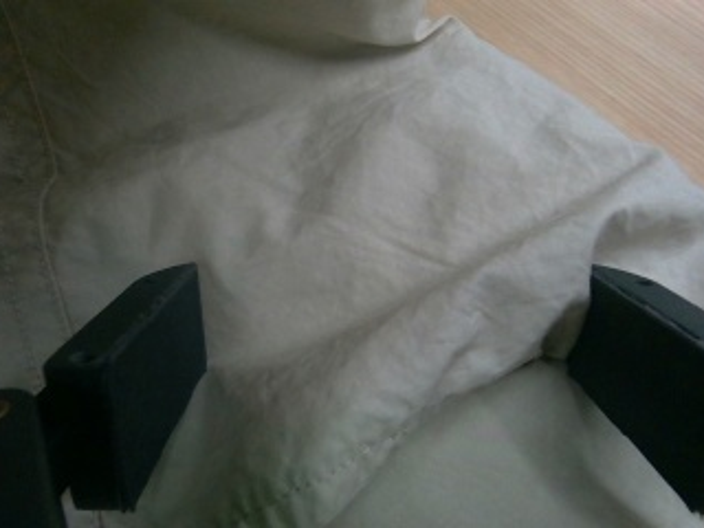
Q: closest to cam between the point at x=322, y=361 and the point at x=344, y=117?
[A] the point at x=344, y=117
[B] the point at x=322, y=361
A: [B]
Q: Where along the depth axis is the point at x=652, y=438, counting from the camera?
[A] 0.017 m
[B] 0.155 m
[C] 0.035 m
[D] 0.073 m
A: [D]
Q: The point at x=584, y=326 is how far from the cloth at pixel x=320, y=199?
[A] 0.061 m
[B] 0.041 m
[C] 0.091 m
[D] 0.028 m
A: [A]
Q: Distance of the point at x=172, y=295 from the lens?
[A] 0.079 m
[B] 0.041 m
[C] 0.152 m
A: [A]
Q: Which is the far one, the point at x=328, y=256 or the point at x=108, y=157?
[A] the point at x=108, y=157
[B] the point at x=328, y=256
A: [A]
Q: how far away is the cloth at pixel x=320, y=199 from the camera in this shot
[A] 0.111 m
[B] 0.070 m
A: [A]
